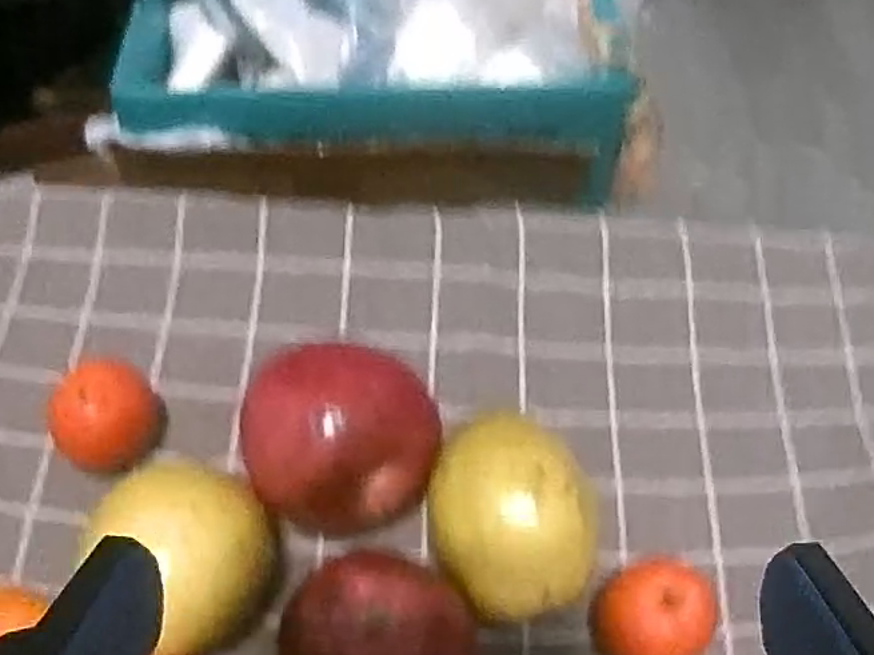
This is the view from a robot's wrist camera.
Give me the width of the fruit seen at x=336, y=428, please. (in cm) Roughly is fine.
Approximately 7 cm
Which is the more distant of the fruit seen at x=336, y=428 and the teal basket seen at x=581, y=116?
The teal basket
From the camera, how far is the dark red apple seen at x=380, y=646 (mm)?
Approximately 241 mm
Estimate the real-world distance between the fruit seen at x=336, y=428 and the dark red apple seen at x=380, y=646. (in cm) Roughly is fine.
Approximately 8 cm
